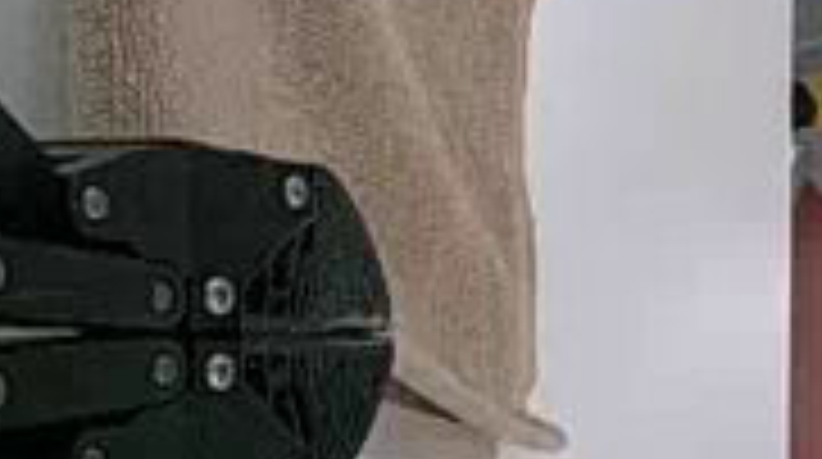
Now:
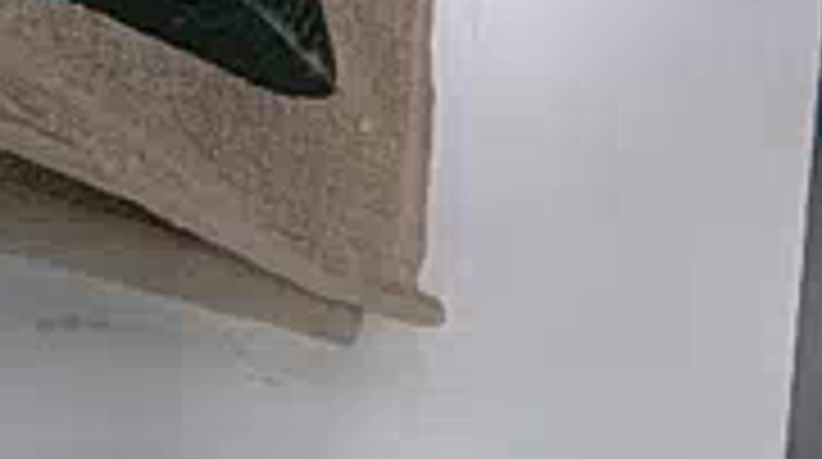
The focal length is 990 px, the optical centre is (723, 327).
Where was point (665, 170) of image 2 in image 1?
[699, 266]
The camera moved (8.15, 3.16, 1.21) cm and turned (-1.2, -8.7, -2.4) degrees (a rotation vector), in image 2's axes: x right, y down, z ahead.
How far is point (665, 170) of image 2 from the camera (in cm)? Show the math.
Match in image 1: (699, 266)
Lens distortion: small
Corrected for the turn = (699, 266) rotated by (1.2, 8.7, 2.4) degrees = (853, 247)
Disparity in x = 853 − 665 = 188 px
Pixels from centre = 853 − 723 = 130 px
Depth = (focal length × move right − pixels from centre × move ahead) ÷ disparity = (990 × 8.15 − 130 × 1.21) ÷ 188 = (8068.5 − 157.3) ÷ 188 = 7911.2 ÷ 188 = 42.1 cm
